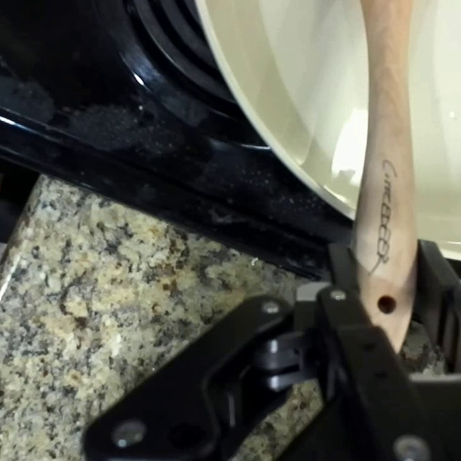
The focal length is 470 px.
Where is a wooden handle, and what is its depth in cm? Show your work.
Location: (386, 244)
Edges: (363, 175), (413, 175)
Size in pixels = 413 − 363 = 50 px
Actual size ≈ 1.9 cm
Distance from the camera = focal length × actual size ÷ size in pixels = 470 × 1.9 ÷ 50 = 17.9 cm
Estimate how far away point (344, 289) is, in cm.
13.3
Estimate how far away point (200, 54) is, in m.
0.241
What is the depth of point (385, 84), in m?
0.188
